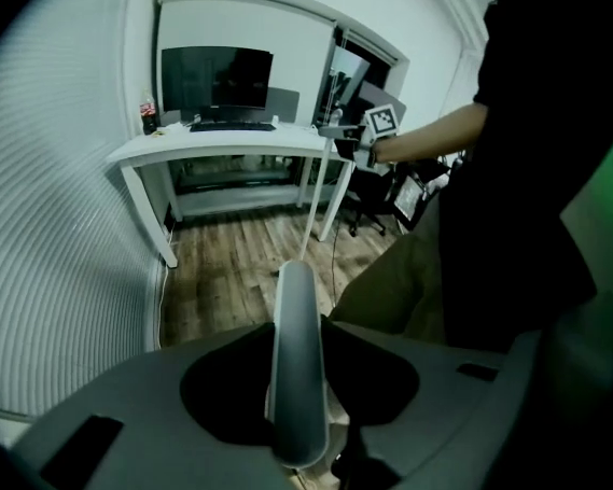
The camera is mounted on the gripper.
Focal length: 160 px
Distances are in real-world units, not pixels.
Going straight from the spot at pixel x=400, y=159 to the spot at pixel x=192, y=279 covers 1.1 m.
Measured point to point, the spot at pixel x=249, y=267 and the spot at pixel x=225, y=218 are 0.5 m apart.
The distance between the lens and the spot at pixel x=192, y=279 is 0.8 m.
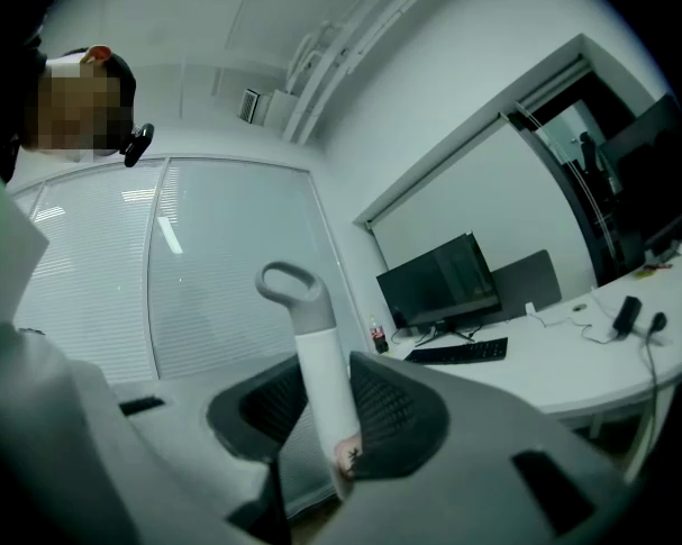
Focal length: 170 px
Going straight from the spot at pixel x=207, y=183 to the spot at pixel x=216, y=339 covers 1.0 m.
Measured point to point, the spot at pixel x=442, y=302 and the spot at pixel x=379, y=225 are 0.8 m apart.
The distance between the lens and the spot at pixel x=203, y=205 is 0.8 m.
